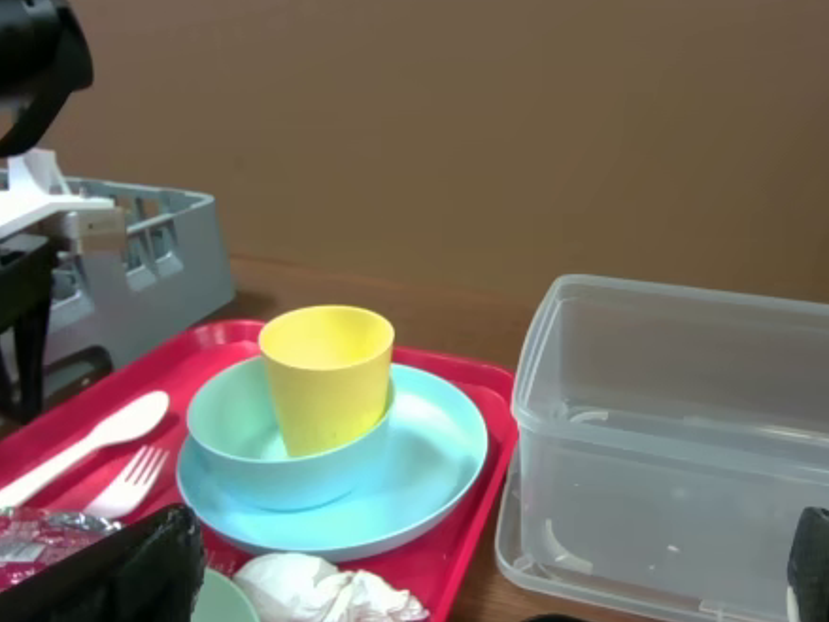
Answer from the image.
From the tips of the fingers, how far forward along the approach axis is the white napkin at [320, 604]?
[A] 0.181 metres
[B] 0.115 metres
B
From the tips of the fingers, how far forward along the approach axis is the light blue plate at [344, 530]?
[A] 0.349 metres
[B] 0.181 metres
B
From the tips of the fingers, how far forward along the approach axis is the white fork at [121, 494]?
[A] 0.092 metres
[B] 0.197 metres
B
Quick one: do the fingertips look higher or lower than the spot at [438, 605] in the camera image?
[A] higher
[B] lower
A
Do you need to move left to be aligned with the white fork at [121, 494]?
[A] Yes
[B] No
A
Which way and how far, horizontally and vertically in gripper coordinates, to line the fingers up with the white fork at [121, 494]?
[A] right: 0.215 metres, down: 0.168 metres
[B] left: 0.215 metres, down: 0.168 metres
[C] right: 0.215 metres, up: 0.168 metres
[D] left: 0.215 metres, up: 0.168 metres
B
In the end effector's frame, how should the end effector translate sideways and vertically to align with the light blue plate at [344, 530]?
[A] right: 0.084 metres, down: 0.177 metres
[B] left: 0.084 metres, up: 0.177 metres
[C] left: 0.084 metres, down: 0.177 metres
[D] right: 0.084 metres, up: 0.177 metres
C
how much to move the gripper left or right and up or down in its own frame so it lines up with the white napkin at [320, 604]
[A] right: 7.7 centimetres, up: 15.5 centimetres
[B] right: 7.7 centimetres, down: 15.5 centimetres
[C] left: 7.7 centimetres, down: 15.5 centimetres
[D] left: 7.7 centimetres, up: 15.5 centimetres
C
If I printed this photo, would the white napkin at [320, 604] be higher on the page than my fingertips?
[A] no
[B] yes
A
